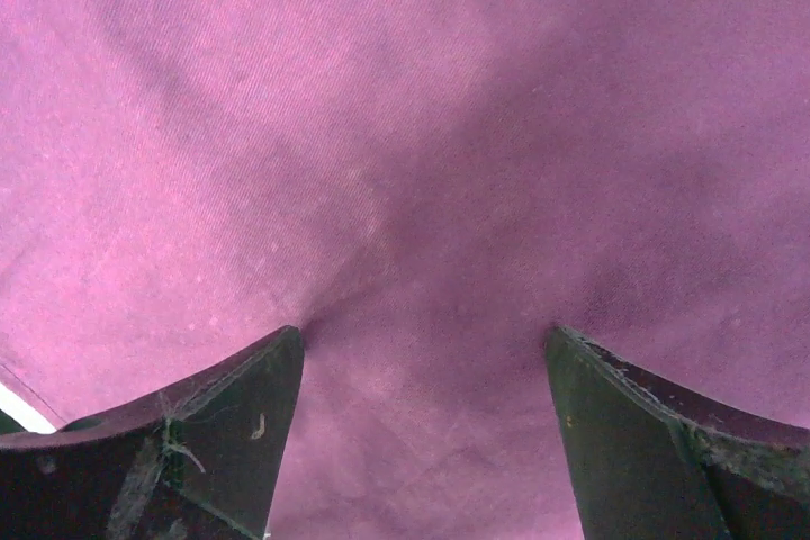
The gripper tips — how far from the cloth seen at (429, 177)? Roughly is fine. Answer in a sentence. From the end effector fingertips to the cloth seen at (429, 177) it is 5 centimetres.
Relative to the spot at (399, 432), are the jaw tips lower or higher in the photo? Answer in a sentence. The jaw tips are higher in the photo.
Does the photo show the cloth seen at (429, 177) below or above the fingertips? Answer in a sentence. In the photo, the cloth seen at (429, 177) is above the fingertips.
